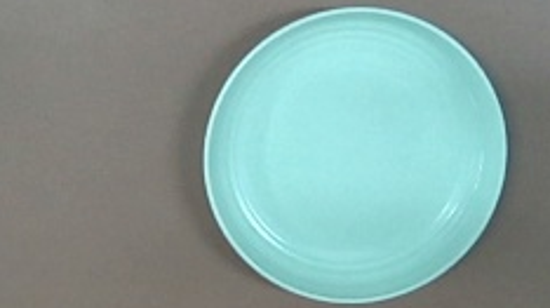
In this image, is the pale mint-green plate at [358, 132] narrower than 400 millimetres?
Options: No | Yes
Yes
